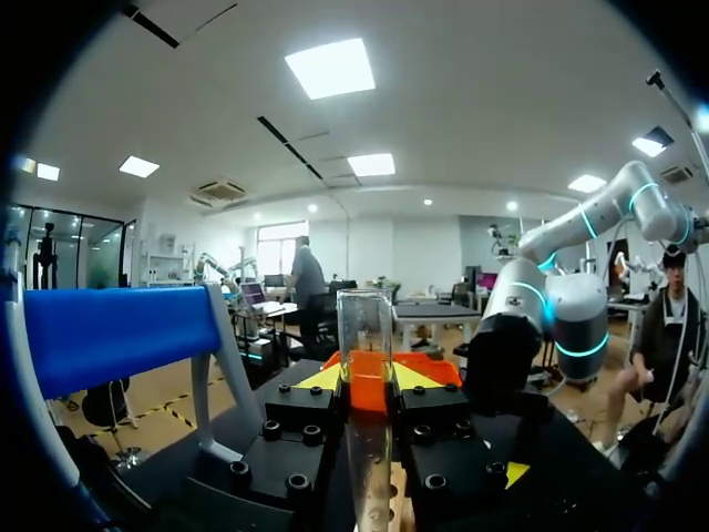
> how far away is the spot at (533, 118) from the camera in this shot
The spot at (533, 118) is at a depth of 154.2 cm.
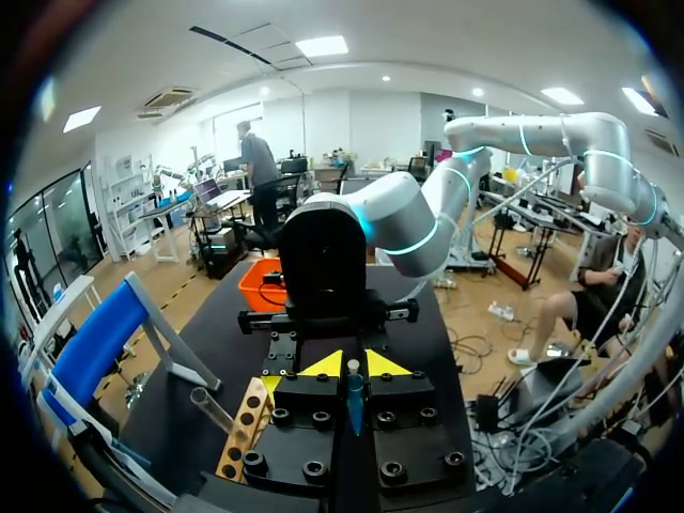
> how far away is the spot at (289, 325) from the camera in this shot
The spot at (289, 325) is at a depth of 17.3 cm.
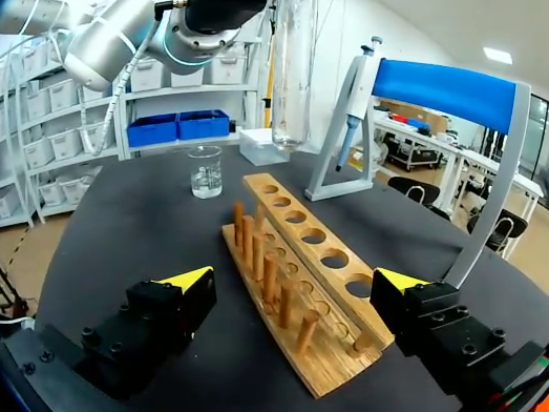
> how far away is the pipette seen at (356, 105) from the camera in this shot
The pipette seen at (356, 105) is at a depth of 28.2 cm.
